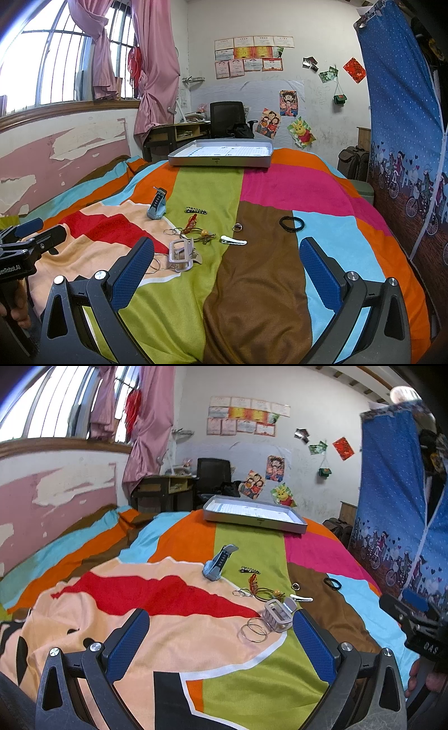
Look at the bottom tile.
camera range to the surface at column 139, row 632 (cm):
9
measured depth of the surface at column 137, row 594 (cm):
30
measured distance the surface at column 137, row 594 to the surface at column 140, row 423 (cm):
156
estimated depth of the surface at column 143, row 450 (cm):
122
